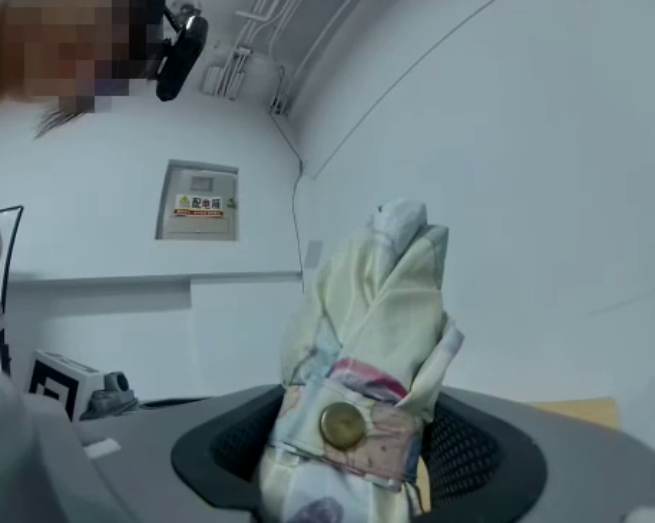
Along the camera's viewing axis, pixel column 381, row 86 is 933 mm out.
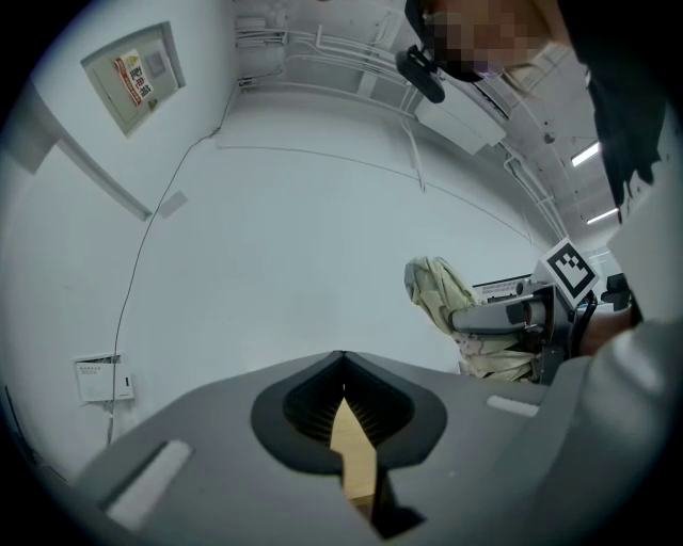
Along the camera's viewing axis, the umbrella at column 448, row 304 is 181 mm out.
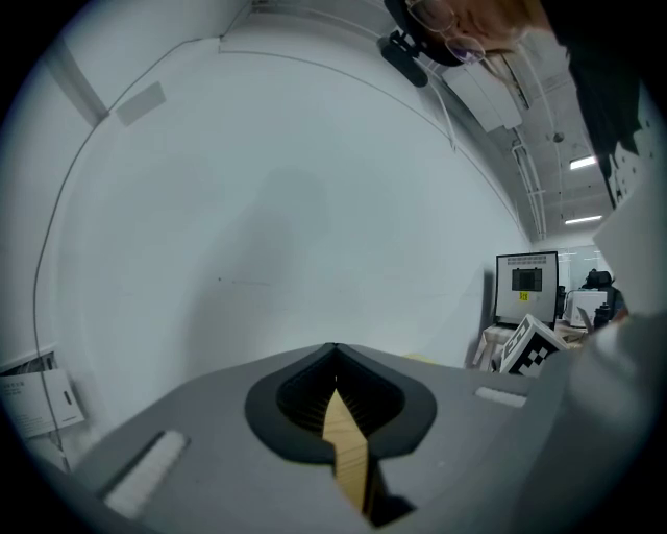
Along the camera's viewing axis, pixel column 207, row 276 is 341 mm out.
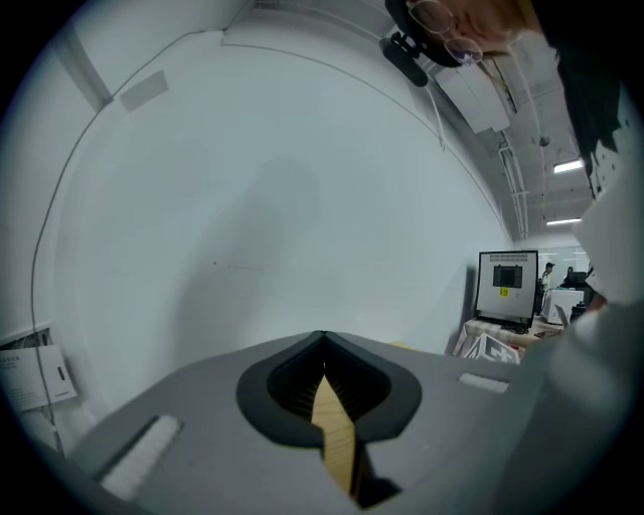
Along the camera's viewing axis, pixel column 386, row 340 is 547 mm out.
